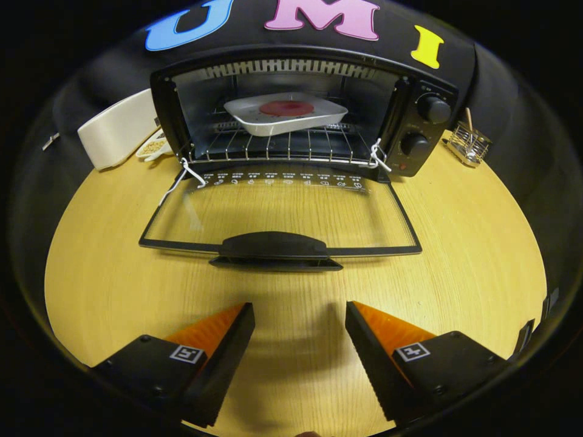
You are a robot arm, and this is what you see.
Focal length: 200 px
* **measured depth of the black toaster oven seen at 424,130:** 17.4 centimetres
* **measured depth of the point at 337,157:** 23.2 centimetres
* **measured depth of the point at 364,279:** 18.0 centimetres
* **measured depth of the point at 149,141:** 32.4 centimetres
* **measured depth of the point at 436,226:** 22.1 centimetres
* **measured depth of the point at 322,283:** 17.8 centimetres
